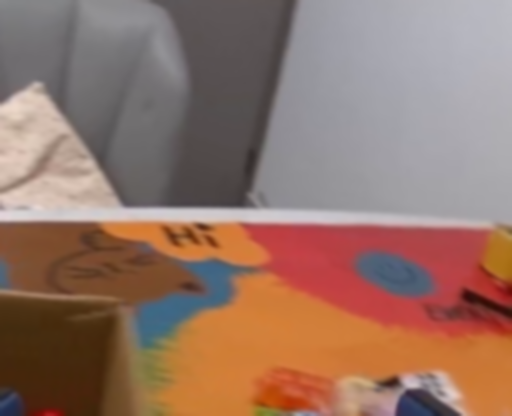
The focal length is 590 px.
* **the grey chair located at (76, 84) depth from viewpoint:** 1.07 m
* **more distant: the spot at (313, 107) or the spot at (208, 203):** the spot at (208, 203)
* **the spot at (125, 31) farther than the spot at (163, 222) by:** 0.47 m
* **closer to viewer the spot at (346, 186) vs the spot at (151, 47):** the spot at (151, 47)
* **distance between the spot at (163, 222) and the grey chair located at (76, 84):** 0.59 m
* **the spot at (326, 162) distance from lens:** 1.85 m
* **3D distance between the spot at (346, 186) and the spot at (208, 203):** 0.74 m
